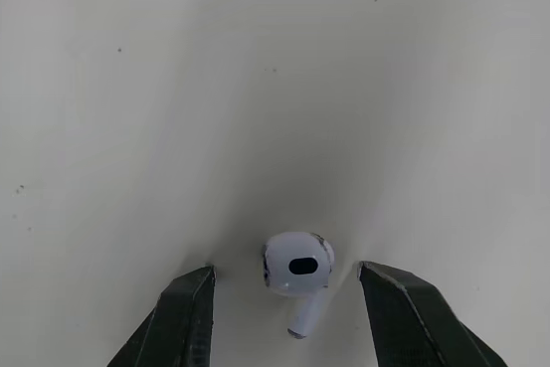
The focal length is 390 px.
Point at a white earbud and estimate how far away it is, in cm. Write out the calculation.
Pixel: (297, 257)
Opposite edges: (267, 285), (327, 285)
Span in the image = 327 - 267 = 60 px
Actual span ~ 1.5 cm
Depth = focal length * actual span / span in the image = 390 * 1.5 / 60 = 9.8 cm
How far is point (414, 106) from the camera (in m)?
0.090
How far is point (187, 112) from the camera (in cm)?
8.7
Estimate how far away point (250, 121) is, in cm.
8.9
